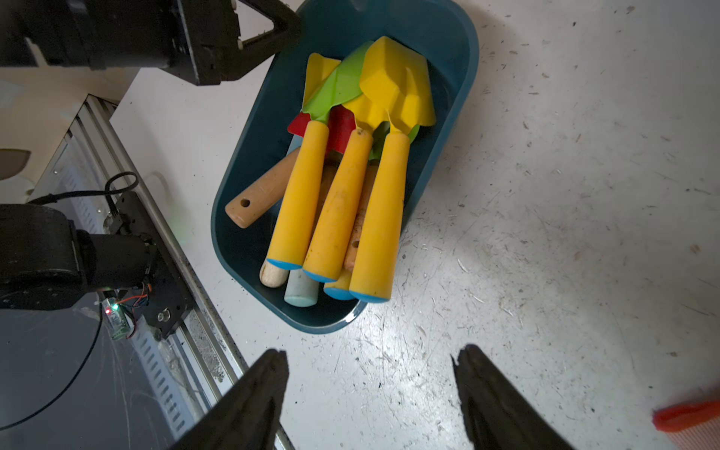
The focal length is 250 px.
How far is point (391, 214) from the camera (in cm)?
15.5
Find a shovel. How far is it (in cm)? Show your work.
Position in the image: (396, 77)
Endpoints: (387, 299), (400, 44)
Size in the image = √((400 − 387)² + (299 − 44)²) = 255 px
Real size ≈ 18.1 cm
Distance from the camera = focal length × real size / size in the image = 250 × 18.1 / 255 = 17.7 cm
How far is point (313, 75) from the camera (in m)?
0.22
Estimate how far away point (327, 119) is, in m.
0.20
